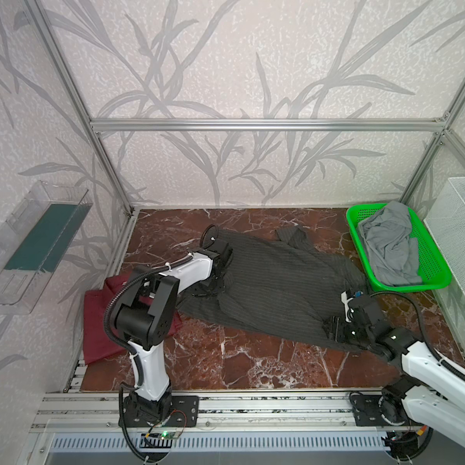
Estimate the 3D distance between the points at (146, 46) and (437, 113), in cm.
94.4
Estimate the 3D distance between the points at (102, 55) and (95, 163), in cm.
36.8
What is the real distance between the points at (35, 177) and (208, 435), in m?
0.81
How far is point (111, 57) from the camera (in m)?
0.83
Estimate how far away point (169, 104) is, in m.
0.94
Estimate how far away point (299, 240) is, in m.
1.13
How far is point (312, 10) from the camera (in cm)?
74.7
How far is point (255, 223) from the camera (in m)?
1.20
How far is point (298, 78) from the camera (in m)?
0.89
